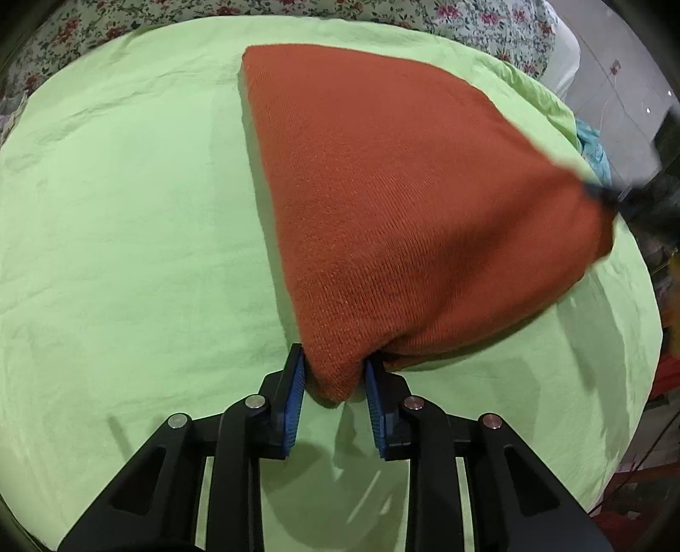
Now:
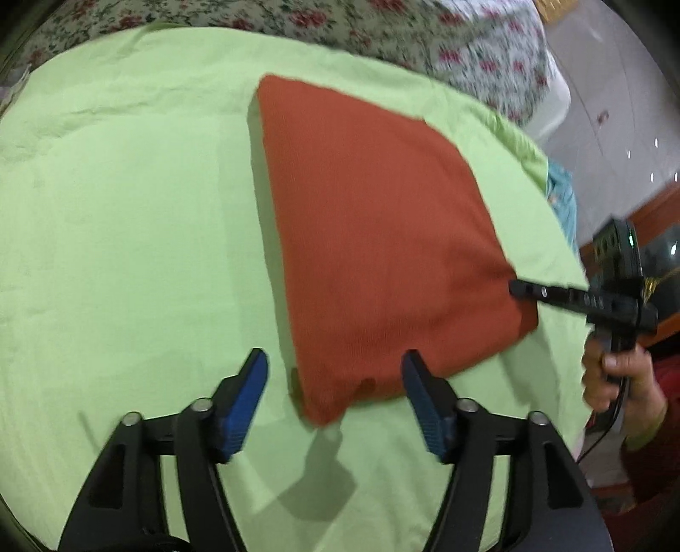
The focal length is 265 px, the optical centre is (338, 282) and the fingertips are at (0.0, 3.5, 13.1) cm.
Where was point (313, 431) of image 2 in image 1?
[336, 406]
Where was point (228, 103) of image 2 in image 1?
[220, 76]
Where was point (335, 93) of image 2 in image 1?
[324, 48]
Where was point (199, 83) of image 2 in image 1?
[190, 65]
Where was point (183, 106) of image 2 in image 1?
[176, 86]
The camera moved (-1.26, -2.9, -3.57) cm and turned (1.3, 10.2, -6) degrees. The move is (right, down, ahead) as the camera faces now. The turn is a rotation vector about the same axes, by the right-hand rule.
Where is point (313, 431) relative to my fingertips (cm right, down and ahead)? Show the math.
Match in image 1: (336, 406)
Lens distortion: large, but it mostly cancels out here
Without the rotation = (336, 406) rotated by (-1.3, -10.2, 6) degrees = (274, 413)
Shift in x = 274 - 313 = -39 px
Pixels from centre = 274 - 338 = -64 px
Depth = (focal length * move right - pixels from centre * move ahead) / shift = (265 * (-1.26) - (-64) * (-3.57)) / (-39) = (-333.9 - 228.48) / (-39) = -562.38 / (-39) = 14.4 cm
Right of the camera ≈ -1.6 cm
Down from the camera ≈ 9.1 cm
Offset = (right, down, depth) - fingertips = (-1.6, 9.1, 14.4) - (0.0, 3.5, 13.1) = (-1.6, 5.6, 1.3) cm
Between the fingers? no
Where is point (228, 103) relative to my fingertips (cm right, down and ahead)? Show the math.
Match in image 1: (220, 76)
Lens distortion: too large to triangulate
Depth by eye ≈ 17.7 cm
Right of the camera ≈ -9.6 cm
Down from the camera ≈ -15.7 cm
Offset = (right, down, depth) - fingertips = (-9.6, -15.7, 17.7) - (0.0, 3.5, 13.1) = (-9.6, -19.2, 4.6) cm
Between the fingers? no
